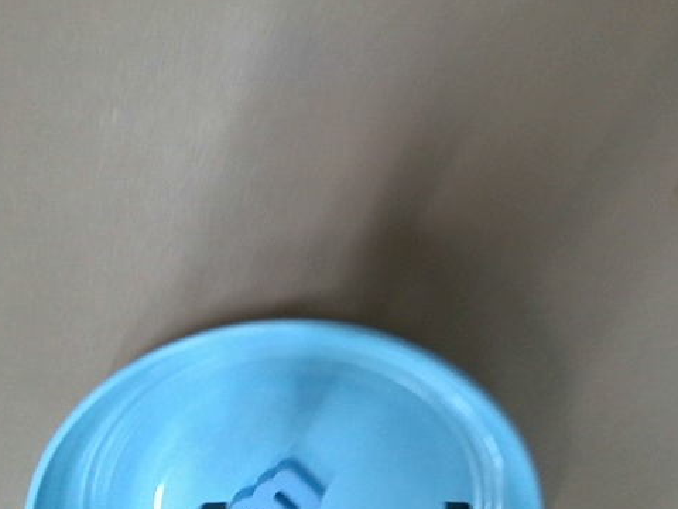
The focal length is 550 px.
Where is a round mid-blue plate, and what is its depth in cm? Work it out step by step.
Position in the image: (335, 433)
Edge pixels: (31, 486), (538, 486)
Apparent size = 538 - 31 = 507 px
True size ~ 18.4 cm
Depth = focal length * true size / apparent size = 550 * 18.4 / 507 = 20.0 cm
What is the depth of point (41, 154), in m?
0.182
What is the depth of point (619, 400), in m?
0.231
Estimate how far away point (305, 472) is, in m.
0.221
